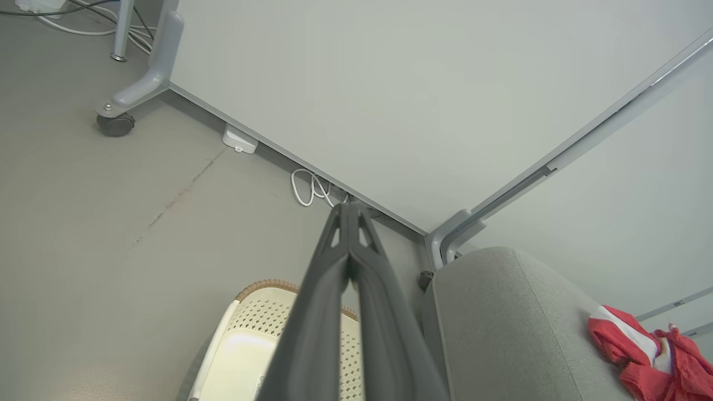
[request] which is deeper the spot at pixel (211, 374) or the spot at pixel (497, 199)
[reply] the spot at pixel (497, 199)
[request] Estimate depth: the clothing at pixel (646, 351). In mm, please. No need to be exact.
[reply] 426 millimeters
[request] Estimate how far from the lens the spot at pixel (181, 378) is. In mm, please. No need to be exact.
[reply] 391 millimeters
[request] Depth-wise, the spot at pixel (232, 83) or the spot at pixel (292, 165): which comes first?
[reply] the spot at pixel (232, 83)
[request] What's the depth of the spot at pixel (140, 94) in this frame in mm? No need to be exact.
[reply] 600 millimeters
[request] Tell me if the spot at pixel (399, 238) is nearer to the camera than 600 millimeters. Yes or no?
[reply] no
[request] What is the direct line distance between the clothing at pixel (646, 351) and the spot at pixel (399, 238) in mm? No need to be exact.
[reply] 659 millimeters
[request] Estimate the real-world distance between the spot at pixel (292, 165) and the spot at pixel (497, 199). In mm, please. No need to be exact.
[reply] 666 millimeters
